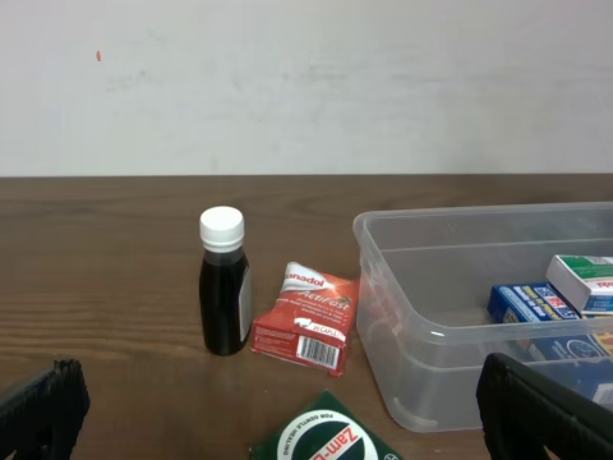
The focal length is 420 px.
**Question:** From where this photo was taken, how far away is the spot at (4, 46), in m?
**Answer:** 0.488 meters

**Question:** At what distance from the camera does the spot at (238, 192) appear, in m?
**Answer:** 0.570 meters

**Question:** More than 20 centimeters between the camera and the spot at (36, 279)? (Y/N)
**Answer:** Y

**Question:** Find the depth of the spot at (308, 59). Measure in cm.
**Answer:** 53.6 centimeters

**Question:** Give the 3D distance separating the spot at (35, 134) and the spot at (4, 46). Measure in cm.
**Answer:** 11.5 centimeters

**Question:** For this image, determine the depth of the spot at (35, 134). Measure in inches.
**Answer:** 21.6 inches

